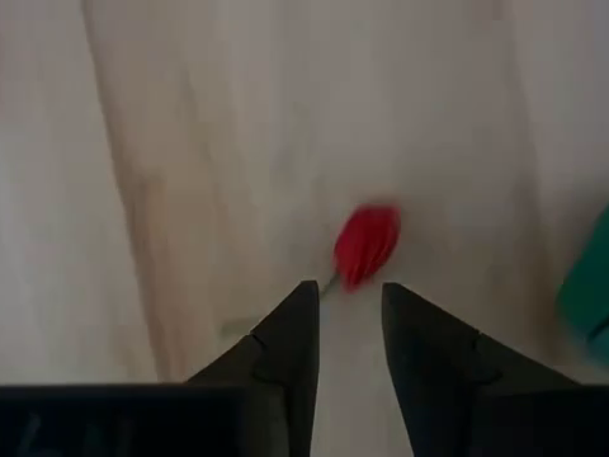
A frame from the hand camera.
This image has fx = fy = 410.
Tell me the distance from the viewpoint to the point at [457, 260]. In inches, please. 5.5 inches
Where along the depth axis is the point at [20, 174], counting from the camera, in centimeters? 15.5 centimeters
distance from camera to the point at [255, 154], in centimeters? 14.6 centimeters
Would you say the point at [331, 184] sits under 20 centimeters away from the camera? yes
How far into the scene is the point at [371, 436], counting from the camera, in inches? 5.7 inches
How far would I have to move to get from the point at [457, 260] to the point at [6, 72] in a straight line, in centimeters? 17.8 centimeters
